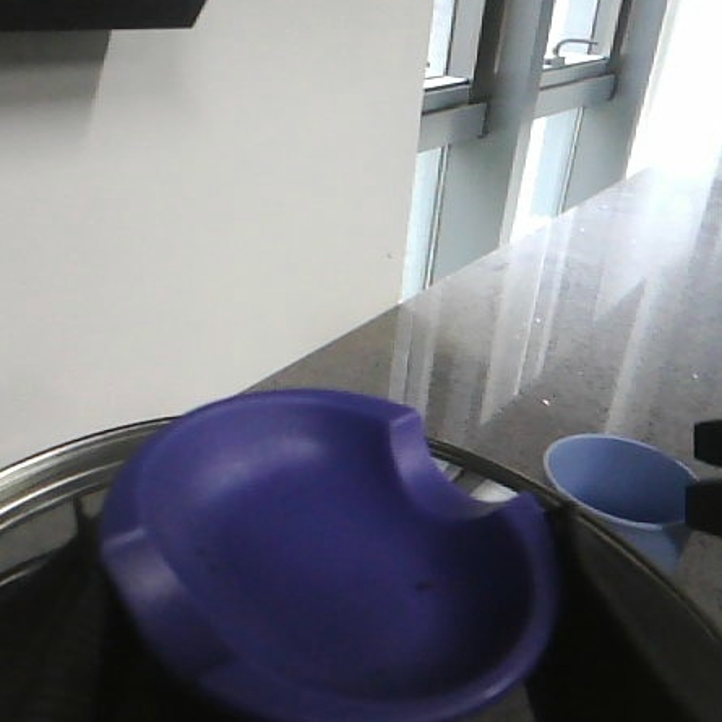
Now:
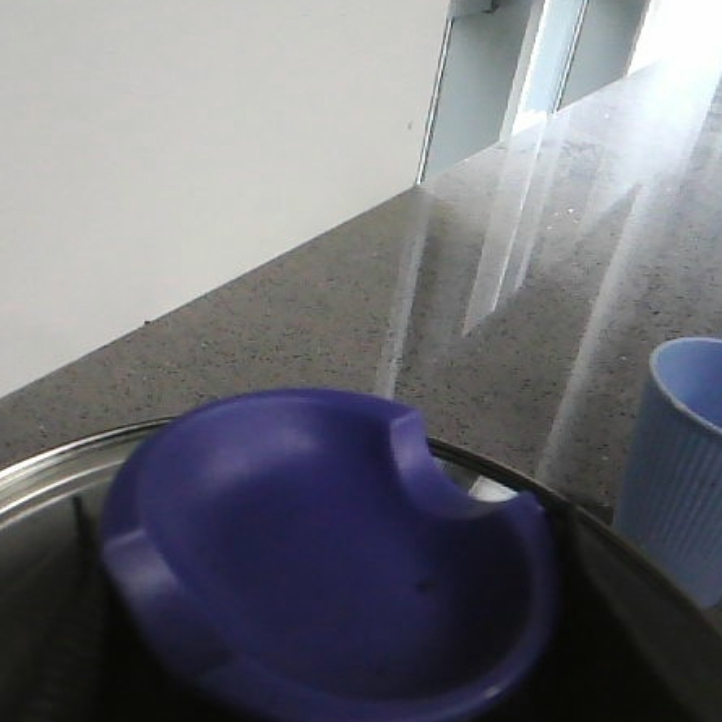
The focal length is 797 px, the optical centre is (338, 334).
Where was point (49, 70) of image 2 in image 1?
[77, 248]
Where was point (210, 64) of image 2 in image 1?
[206, 228]
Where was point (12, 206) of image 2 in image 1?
[49, 352]
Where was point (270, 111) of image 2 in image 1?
[259, 258]
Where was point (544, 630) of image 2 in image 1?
on the gripper
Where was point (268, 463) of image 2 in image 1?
moved
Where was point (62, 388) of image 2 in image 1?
hidden
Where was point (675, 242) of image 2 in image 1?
[633, 345]
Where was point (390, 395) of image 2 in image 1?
hidden
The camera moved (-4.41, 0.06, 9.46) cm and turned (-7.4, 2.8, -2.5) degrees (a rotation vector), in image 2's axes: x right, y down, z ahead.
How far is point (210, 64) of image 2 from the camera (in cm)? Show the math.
In image 1: (206, 228)
Lens distortion: small
With the camera's turn undone = (206, 228) rotated by (7.4, -2.8, 2.5) degrees = (169, 112)
Disparity in y = 112 - 64 = 48 px
Pixels from centre = 112 - 334 = -222 px
Depth = (focal length × move down - pixels from centre × move ahead) / disparity = (797 × 0.06 - (-222) × 9.46) / 48 = (47.82 - (-2100.12)) / 48 = 2147.94 / 48 = 44.7 cm
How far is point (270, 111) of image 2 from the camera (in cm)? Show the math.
In image 1: (259, 258)
Lens distortion: small
With the camera's turn undone = (259, 258) rotated by (7.4, -2.8, 2.5) degrees = (223, 147)
Disparity in x = 223 - 270 = -47 px
Pixels from centre = 223 - 338 = -115 px
Depth = (focal length × move right - pixels from centre × move ahead) / disparity = (797 × (-4.41) - (-115) × 9.46) / (-47) = (-3514.77 - (-1087.9)) / (-47) = -2426.87 / (-47) = 51.6 cm
